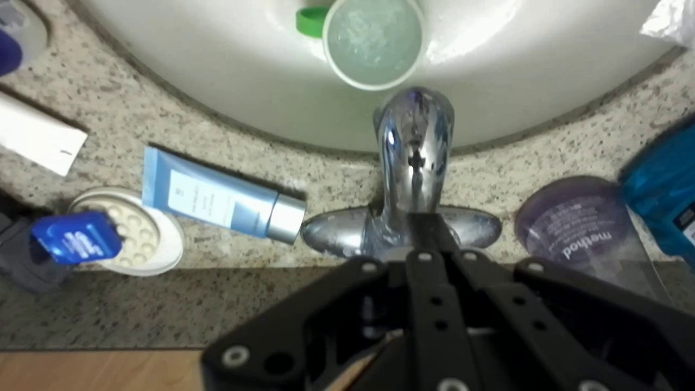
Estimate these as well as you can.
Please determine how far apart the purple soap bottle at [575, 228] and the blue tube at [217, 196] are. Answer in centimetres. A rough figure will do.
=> approx. 25 centimetres
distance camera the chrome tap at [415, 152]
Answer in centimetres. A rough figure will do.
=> approx. 20 centimetres
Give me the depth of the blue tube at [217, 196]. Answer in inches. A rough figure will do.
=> approx. 11 inches
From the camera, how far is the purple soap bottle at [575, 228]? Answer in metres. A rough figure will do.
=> approx. 0.27 metres
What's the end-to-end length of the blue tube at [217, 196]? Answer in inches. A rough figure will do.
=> approx. 5 inches
